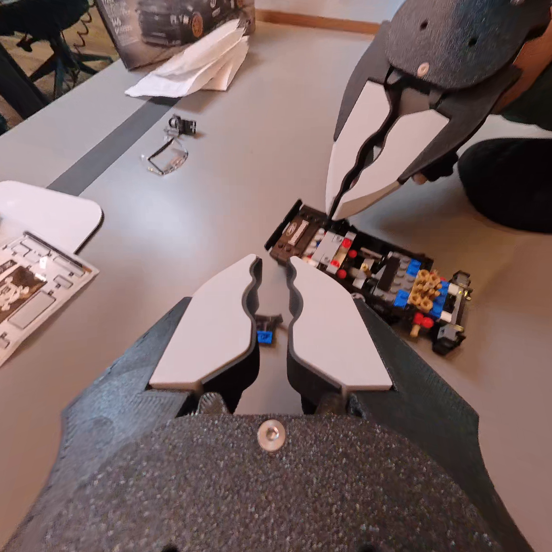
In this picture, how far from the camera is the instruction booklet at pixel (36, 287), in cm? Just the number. 20.5
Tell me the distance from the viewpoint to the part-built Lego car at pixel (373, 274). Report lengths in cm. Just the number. 20.3
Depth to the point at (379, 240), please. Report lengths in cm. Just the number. 19.9
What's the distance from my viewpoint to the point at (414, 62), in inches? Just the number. 5.6
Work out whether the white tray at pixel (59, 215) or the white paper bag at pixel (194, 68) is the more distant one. white paper bag
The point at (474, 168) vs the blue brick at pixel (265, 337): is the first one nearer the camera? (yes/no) no
